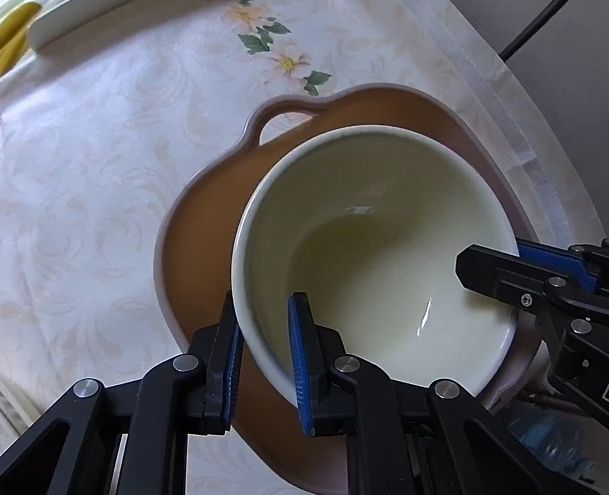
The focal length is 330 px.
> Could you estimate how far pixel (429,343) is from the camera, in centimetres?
13.3 cm
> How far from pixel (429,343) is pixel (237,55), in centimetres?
19.9 cm
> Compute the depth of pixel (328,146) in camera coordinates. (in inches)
4.6 in
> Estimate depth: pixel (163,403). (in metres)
0.061 m
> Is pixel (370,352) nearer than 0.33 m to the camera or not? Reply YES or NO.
YES
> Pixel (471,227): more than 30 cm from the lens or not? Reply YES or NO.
NO
